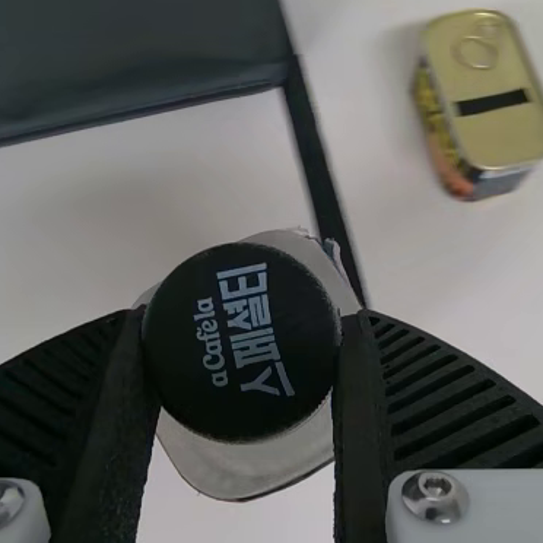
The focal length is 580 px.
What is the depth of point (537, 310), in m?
0.326
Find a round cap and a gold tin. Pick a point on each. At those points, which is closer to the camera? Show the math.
Round cap: at (243, 330), depth ≈ 10.7 cm
Gold tin: at (485, 113), depth ≈ 31.0 cm
Compare the depths: 10.7 < 31.0
Closer to the camera: round cap
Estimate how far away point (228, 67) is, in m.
0.349
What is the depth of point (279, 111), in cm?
36.5
